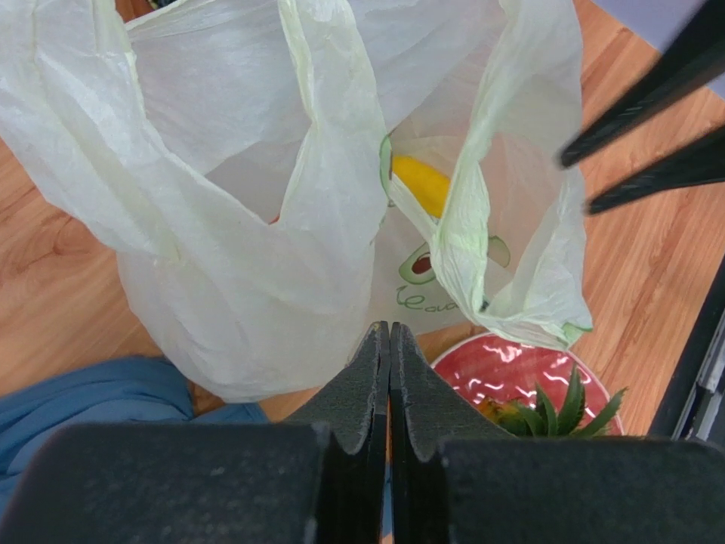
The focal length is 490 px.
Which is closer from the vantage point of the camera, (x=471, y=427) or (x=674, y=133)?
(x=471, y=427)

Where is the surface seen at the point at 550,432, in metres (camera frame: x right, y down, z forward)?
(0.120, 0.103, 0.304)

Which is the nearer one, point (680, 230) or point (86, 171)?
point (86, 171)

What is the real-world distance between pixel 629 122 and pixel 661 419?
1.487 feet

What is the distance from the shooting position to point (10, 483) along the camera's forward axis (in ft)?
1.09

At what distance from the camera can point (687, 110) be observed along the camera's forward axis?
625mm

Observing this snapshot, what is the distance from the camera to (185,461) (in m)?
0.03

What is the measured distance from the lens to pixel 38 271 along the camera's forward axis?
0.44 meters

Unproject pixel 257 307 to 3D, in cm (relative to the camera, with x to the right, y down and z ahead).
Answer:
(-5.0, 1.7, 23.8)

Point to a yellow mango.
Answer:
(421, 184)

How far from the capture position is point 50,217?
453mm

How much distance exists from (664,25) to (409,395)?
780 mm

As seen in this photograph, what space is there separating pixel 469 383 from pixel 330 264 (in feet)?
0.93

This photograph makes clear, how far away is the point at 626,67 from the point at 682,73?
0.60 metres

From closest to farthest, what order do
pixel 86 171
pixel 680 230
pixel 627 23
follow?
pixel 86 171, pixel 680 230, pixel 627 23

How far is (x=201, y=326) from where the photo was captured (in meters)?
0.26

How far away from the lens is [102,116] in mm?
169

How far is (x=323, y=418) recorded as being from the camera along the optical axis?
80 millimetres
